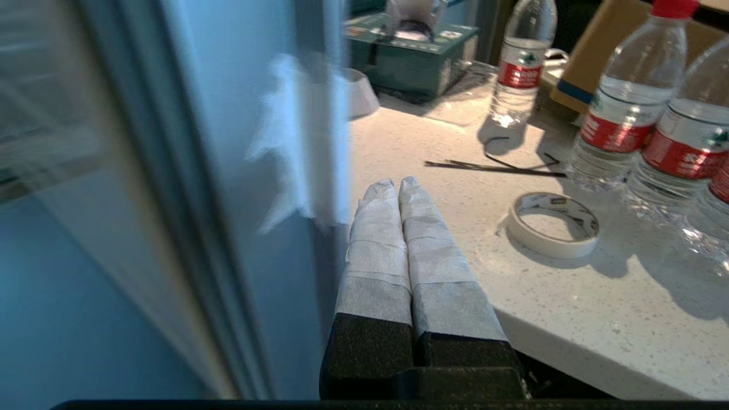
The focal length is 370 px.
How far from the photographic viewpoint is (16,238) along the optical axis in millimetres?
562
